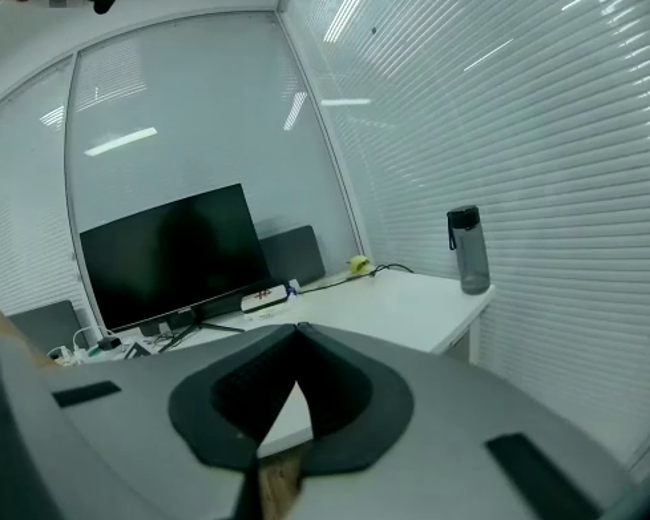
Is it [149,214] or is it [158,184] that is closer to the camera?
[149,214]

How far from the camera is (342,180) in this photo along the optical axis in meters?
0.920

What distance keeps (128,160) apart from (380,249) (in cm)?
118.5

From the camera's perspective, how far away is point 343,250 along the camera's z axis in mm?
971

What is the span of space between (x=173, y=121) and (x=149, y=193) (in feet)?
1.120

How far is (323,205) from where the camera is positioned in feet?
2.983

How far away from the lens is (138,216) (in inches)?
18.87

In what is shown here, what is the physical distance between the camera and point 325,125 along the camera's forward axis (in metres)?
0.855

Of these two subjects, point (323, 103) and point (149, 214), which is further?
point (323, 103)

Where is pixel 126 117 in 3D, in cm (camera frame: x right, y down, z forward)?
(-86.8, -60.4, 49.1)

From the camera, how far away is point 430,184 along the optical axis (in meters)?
0.557

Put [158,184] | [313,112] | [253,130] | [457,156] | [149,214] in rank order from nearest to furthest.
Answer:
[457,156] < [149,214] < [158,184] < [253,130] < [313,112]

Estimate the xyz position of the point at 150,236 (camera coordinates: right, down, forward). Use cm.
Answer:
(-55.6, -5.9, 50.3)

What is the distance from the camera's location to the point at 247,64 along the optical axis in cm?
67.7

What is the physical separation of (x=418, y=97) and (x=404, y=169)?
0.750 ft

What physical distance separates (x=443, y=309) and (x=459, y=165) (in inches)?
14.18

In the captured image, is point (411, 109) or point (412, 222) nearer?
point (411, 109)

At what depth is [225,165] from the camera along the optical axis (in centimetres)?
71.3

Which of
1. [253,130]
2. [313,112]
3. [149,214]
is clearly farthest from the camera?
[313,112]

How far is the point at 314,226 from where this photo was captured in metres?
0.900

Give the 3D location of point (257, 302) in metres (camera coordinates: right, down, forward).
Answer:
(-0.230, 0.152, 0.673)

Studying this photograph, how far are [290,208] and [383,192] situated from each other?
1.297 ft

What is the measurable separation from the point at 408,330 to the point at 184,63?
1391 mm
